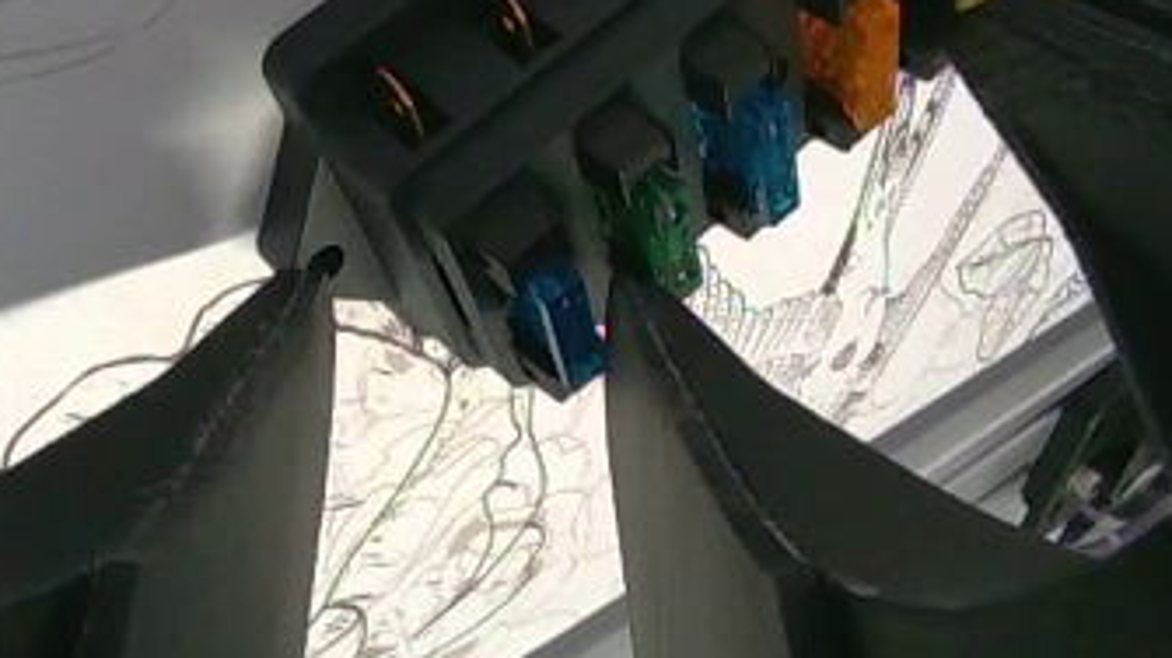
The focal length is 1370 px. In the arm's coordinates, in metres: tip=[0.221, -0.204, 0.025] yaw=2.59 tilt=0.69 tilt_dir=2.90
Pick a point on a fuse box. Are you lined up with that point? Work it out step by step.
Fuse box: at (592, 68)
Where the gripper would land if lowered straight down: (423, 299)
Offset right in the picture ≈ 0.021 m
Offset up in the picture ≈ 0.023 m
Picture right, in the arm's axes = (cos(yaw), sin(yaw)) = (cos(2.59), sin(2.59)) = (-0.852, 0.524)
Picture up, in the arm's axes = (-sin(yaw), cos(yaw)) = (-0.524, -0.852)
Move = offset right · picture right + offset up · picture up = 0.021 · (-0.852, 0.524) + 0.023 · (-0.524, -0.852) = (-0.030, -0.009) m
New position = tip + move = (0.221, -0.204) + (-0.030, -0.009) = (0.191, -0.213) m
Distance to move = √((-0.030)² + (-0.009)²) = 0.031 m
Lined up (within 0.02 m)? 0.031 ≥ 0.02, so no
